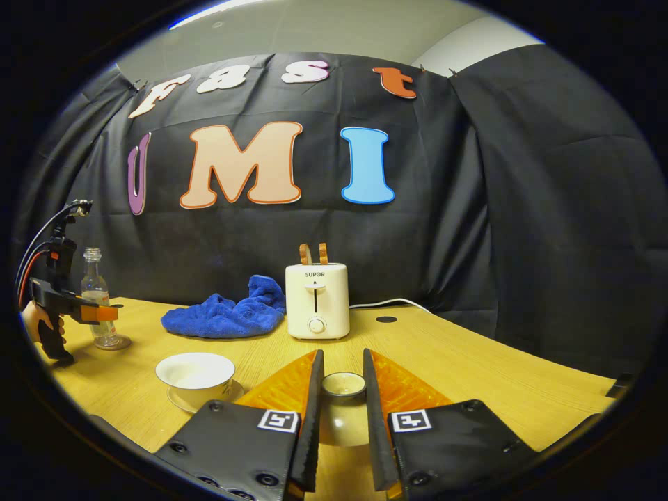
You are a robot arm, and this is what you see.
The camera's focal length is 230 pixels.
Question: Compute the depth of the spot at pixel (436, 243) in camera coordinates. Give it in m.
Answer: 0.671

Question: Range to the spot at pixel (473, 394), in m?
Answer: 0.176

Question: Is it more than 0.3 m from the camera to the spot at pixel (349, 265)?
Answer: yes

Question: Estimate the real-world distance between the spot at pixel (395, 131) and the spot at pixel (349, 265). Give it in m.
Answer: 0.571

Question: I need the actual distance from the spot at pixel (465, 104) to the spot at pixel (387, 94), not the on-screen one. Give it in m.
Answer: 0.379

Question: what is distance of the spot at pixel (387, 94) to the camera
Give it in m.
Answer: 0.694

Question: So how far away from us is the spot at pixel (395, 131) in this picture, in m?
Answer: 0.682

